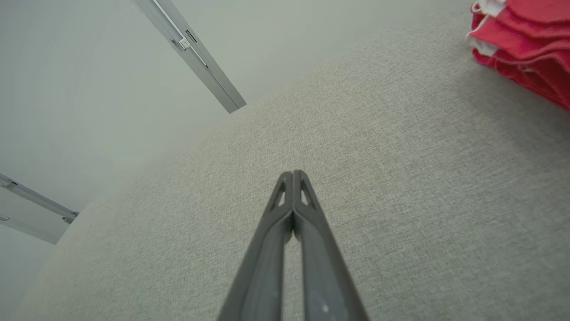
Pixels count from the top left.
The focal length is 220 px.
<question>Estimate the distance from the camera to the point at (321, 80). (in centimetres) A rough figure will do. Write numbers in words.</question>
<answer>thirty-one centimetres</answer>
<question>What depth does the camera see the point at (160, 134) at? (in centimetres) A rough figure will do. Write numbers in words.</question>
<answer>seventy-nine centimetres</answer>
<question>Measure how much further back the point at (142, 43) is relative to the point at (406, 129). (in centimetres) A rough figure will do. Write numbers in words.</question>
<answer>forty-one centimetres</answer>
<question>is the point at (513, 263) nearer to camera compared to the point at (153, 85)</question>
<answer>yes</answer>
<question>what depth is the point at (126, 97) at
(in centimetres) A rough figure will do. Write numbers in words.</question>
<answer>sixty-nine centimetres</answer>
